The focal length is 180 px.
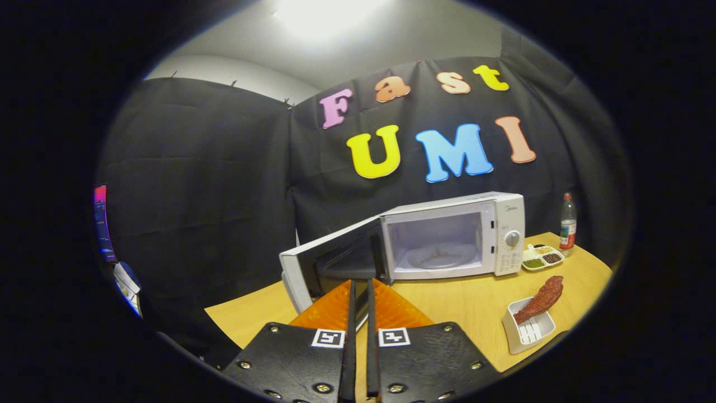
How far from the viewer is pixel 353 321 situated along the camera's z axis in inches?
3.14

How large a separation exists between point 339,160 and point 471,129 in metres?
0.772

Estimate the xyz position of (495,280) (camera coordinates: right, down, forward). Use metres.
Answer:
(0.342, 0.213, 0.348)

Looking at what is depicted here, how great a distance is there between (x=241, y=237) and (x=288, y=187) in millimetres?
491

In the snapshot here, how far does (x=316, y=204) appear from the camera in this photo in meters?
1.105

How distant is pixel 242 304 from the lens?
0.419 meters

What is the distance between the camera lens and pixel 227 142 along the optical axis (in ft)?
2.619

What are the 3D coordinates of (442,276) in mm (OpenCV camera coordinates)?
(213, 209, 429)

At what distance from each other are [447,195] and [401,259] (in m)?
0.462

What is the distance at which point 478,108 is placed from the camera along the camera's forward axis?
0.702 meters

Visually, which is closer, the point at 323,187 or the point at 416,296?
the point at 416,296

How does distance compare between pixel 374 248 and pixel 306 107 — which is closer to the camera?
pixel 374 248

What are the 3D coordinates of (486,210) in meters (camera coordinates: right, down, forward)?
(0.281, 0.005, 0.349)

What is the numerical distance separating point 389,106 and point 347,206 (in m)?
0.735

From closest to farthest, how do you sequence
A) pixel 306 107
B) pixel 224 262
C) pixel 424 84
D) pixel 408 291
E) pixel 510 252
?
pixel 510 252
pixel 408 291
pixel 224 262
pixel 424 84
pixel 306 107

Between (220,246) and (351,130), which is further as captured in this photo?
(351,130)

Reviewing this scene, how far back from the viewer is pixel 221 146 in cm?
76.3

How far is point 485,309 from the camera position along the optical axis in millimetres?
259

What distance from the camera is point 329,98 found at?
1.112 m

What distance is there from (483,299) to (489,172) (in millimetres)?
683

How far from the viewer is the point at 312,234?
1106mm

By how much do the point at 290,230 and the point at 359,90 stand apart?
1168mm

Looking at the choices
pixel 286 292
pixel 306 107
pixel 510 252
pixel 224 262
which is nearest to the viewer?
pixel 510 252
